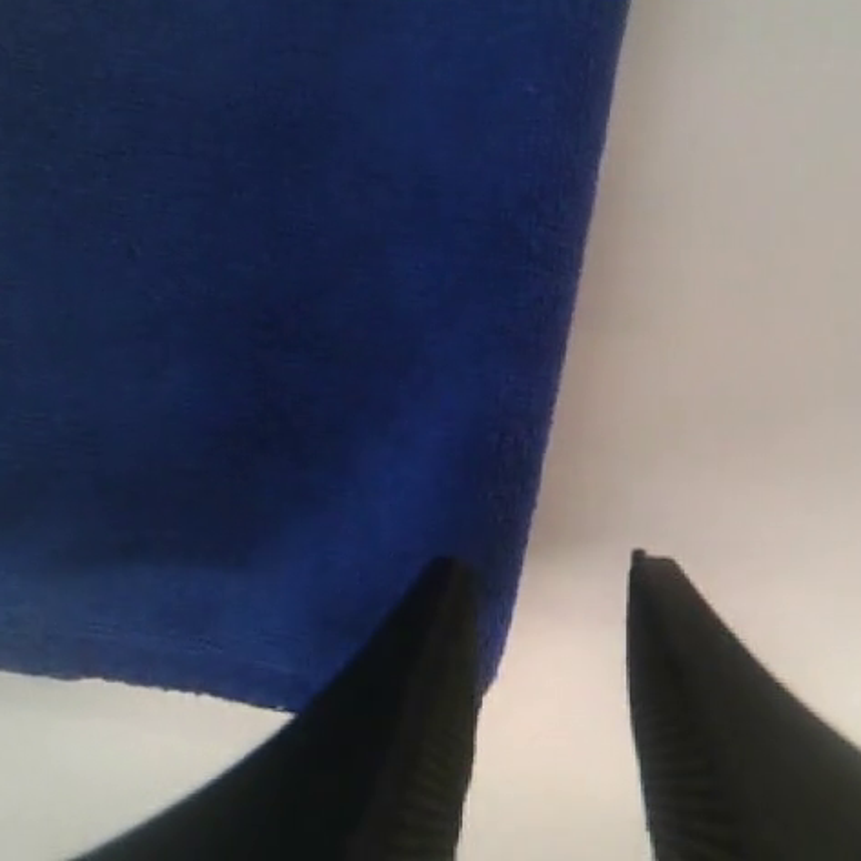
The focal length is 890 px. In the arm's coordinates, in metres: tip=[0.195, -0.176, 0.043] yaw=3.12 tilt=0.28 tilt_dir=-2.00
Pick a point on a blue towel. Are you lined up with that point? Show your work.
Blue towel: pixel (273, 222)
Spot straight below the gripper: (533, 569)
Offset right in the image ~ -0.039 m
Offset up in the image ~ 0.053 m
Image right, in the arm's axes = (cos(yaw), sin(yaw)) = (cos(3.12), sin(3.12)) = (-1.000, 0.022)
Image up, in the arm's axes = (-sin(yaw), cos(yaw)) = (-0.022, -1.000)
Move = offset right * image right + offset up * image up = -0.039 * (-1.000, 0.022) + 0.053 * (-0.022, -1.000) = (0.038, -0.054) m
Target = tip + move = (0.195, -0.176) + (0.038, -0.054) = (0.233, -0.230) m
Length of the move = sqrt(0.038**2 + (-0.054)**2) = 0.066 m
Lined up (within 0.02 m)? 0.066 >= 0.02, so no
